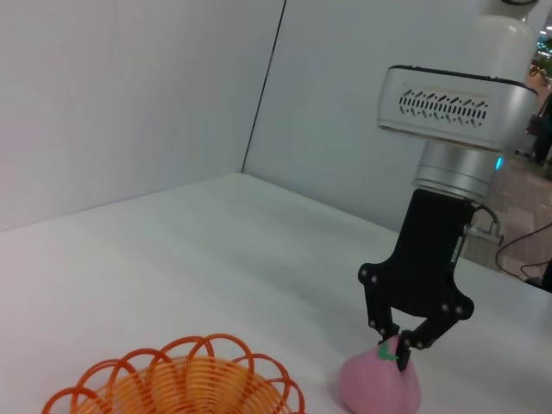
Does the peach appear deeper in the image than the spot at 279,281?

No.

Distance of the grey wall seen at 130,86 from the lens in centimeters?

58.4 centimetres.

